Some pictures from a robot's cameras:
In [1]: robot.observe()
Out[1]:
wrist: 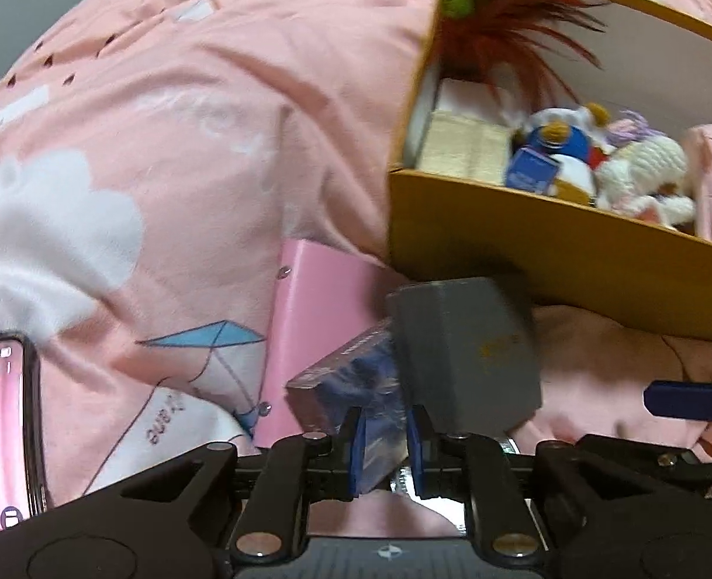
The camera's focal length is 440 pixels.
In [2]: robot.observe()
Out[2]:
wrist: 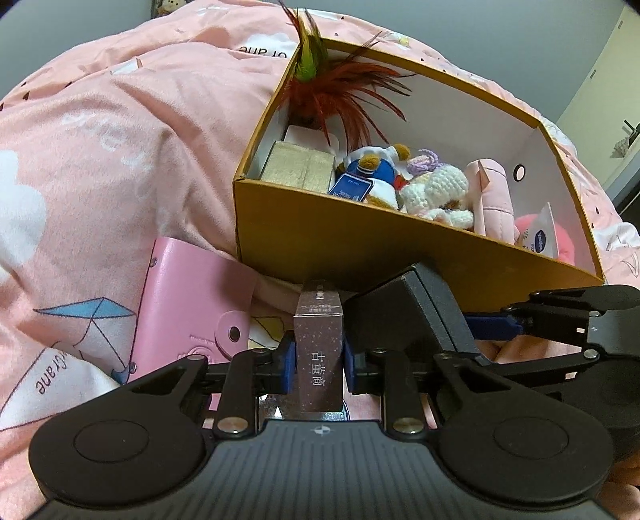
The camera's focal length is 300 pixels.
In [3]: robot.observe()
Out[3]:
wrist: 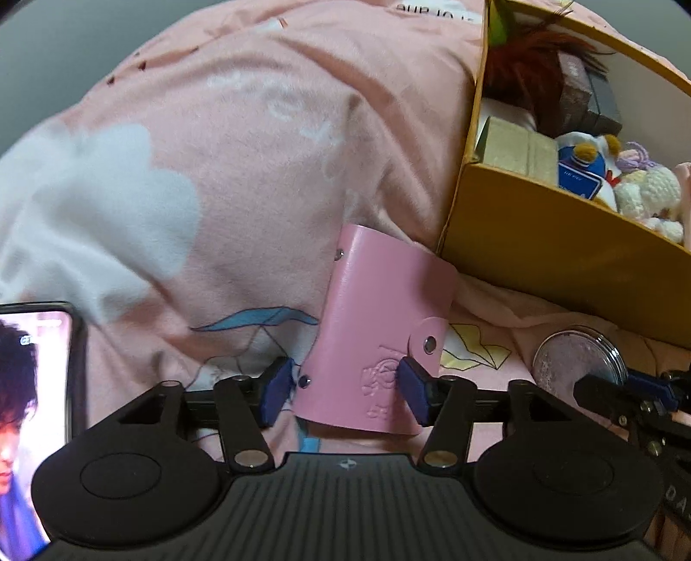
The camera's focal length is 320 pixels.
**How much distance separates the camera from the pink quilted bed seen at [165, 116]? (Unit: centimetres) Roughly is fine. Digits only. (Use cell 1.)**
17

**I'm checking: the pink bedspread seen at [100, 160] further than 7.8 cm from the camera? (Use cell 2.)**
Yes

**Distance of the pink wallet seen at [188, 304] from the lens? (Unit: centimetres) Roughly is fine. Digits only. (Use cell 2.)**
17

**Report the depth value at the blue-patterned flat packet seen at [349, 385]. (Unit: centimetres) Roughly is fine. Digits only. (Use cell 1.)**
18

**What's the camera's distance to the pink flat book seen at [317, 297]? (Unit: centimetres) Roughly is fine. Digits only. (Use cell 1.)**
22

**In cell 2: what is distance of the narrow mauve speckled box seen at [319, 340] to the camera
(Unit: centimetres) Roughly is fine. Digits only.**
13

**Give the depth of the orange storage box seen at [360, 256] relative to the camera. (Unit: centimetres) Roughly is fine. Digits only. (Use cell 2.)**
19

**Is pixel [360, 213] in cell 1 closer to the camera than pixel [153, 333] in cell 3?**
No

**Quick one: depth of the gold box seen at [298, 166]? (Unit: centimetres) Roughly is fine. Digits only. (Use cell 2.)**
18

